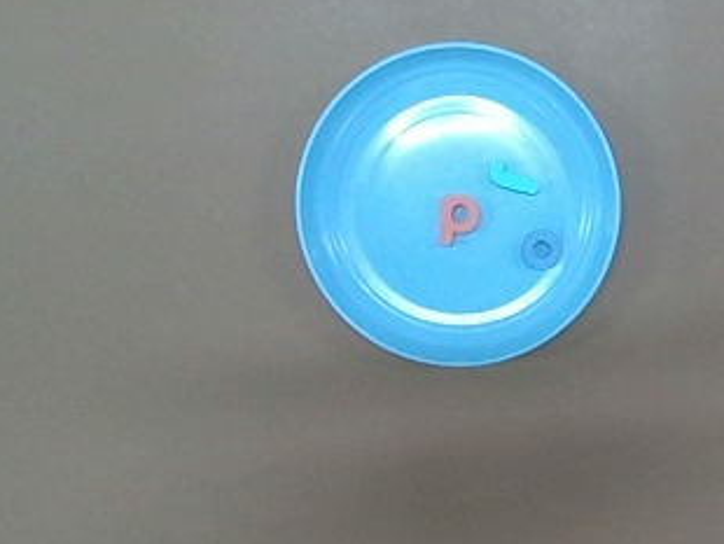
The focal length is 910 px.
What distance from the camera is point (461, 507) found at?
597 millimetres

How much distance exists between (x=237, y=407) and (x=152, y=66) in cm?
22.3

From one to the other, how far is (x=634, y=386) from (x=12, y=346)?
1.331ft

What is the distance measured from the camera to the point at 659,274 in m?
0.560

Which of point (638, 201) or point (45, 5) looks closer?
point (638, 201)

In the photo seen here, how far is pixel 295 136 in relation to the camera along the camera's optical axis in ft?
1.918

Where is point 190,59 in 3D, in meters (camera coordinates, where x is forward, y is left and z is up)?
(0.589, 0.104, 0.132)

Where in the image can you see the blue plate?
(402, 293)

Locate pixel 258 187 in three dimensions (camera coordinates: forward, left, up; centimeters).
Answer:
(59.2, 6.3, 5.3)

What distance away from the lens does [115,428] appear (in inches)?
24.65

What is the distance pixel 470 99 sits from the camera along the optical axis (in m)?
0.557

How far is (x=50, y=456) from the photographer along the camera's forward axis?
2.084 ft

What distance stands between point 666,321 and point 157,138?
0.344 m

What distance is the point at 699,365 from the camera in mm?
562

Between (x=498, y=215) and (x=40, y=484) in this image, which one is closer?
(x=498, y=215)

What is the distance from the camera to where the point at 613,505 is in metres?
0.582

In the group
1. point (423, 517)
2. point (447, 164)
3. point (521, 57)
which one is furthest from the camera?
point (423, 517)

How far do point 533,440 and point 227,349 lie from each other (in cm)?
20.8
